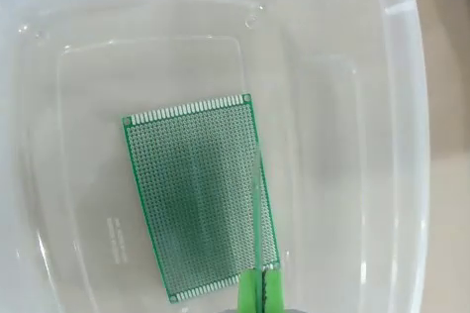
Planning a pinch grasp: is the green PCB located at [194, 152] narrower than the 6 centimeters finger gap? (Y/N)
N
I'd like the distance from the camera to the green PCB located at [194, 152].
0.210 meters, roughly.
